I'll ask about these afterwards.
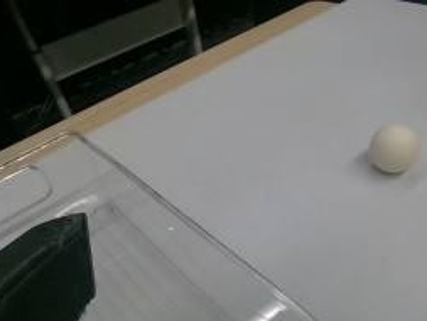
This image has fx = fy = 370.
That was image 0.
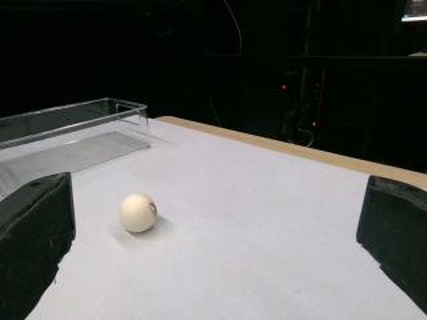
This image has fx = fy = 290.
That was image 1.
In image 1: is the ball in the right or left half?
left
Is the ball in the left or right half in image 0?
right
